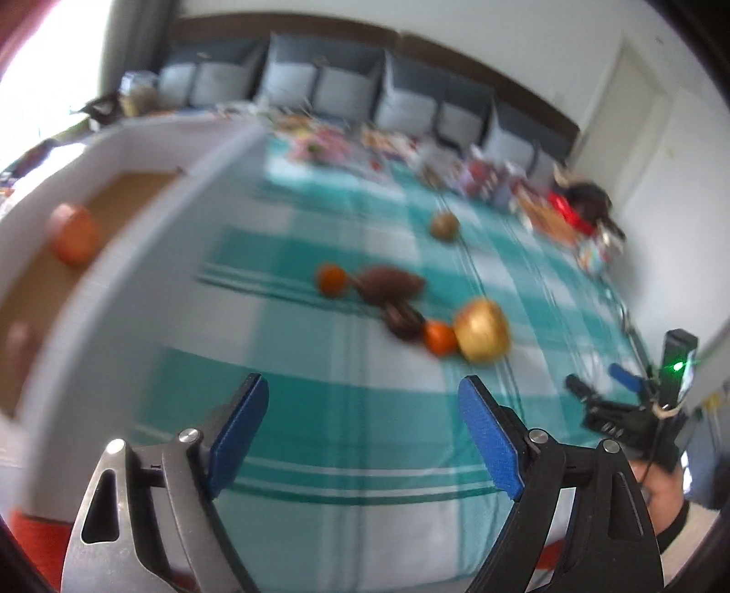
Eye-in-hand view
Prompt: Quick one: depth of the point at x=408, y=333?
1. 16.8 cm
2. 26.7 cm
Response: 2. 26.7 cm

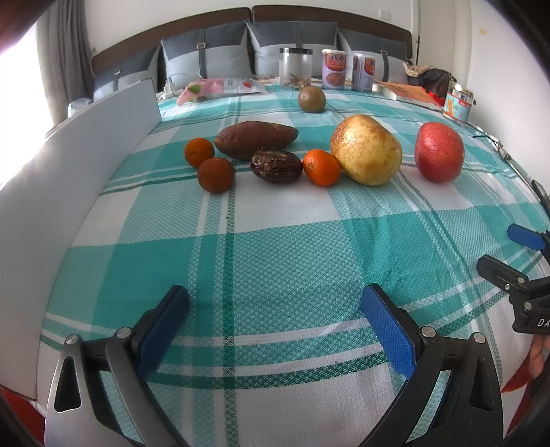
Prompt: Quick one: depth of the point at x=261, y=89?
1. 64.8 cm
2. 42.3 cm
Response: 2. 42.3 cm

